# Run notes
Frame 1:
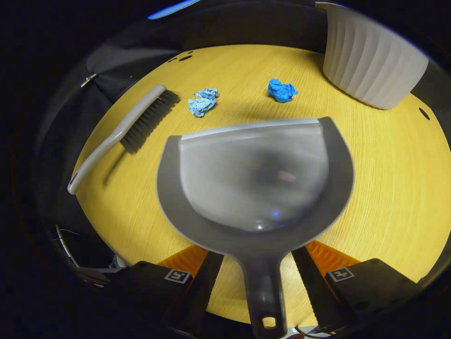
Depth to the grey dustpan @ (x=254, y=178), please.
The camera is 16.0 centimetres from the grey dustpan @ (x=254, y=178).
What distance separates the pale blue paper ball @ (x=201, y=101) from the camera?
The pale blue paper ball @ (x=201, y=101) sits about 20.7 centimetres away.
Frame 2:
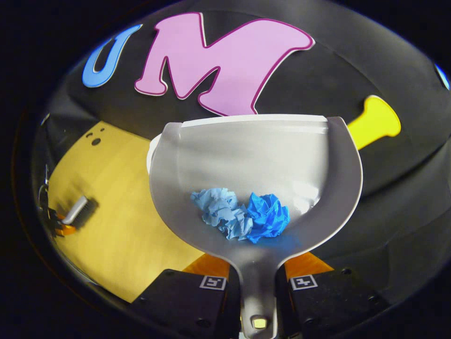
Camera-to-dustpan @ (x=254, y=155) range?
About 15.4 centimetres from the camera.
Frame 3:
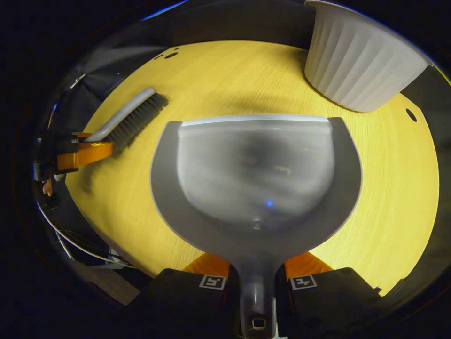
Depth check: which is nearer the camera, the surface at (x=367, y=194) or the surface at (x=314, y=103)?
The surface at (x=367, y=194) is the nearer one.
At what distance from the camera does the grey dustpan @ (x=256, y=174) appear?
14.9 centimetres, roughly.
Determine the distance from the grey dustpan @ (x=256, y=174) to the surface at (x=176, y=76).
Close to 32.7 centimetres.
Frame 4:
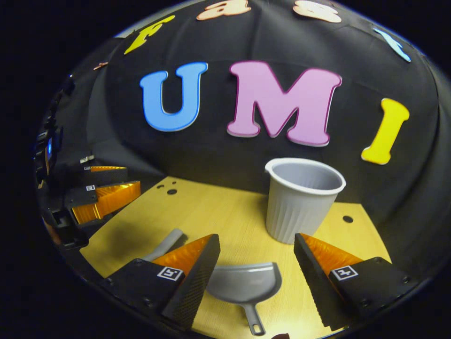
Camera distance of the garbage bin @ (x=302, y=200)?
It's roughly 29.7 centimetres from the lens.
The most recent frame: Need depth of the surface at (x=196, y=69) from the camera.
Around 41.7 centimetres.
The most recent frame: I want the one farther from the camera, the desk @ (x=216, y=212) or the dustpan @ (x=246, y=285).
It would be the desk.
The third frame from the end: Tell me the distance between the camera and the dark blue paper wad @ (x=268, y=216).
12.0 centimetres or so.
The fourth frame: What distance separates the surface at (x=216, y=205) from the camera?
Close to 59.5 centimetres.
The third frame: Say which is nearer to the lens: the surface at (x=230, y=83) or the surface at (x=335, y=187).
Pretty sure it's the surface at (x=335, y=187).
